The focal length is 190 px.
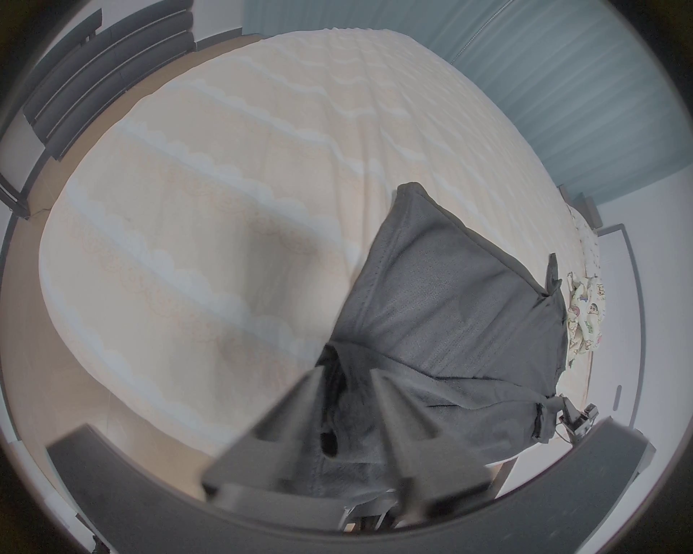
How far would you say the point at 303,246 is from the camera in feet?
0.404

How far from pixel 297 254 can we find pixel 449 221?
139mm

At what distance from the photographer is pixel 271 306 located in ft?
0.359

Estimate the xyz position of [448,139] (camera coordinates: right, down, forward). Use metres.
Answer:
(0.158, -0.210, 0.224)

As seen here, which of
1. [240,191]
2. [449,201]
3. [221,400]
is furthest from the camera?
[449,201]

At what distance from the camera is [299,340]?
0.366 feet

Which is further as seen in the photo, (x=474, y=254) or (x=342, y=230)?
(x=474, y=254)

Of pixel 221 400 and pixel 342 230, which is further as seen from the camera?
pixel 342 230

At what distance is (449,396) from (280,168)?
0.222 meters

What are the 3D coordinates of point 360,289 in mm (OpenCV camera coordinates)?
(10, 8, 123)

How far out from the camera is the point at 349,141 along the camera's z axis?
158mm

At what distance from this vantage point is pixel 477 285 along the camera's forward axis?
0.163 metres

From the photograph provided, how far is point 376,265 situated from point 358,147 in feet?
0.400

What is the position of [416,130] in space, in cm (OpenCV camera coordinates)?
(9.2, -19.0, 19.6)

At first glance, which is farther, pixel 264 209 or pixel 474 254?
pixel 474 254

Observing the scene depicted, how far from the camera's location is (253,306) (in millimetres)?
106

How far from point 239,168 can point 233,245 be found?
0.208 feet

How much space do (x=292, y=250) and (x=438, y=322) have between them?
0.122 meters

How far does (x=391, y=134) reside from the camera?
0.181 meters

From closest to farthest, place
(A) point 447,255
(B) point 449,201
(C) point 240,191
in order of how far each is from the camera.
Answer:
1. (C) point 240,191
2. (A) point 447,255
3. (B) point 449,201

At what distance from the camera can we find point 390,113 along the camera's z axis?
0.629ft

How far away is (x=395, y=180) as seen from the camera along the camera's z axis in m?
0.164

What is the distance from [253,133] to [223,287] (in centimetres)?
13.2
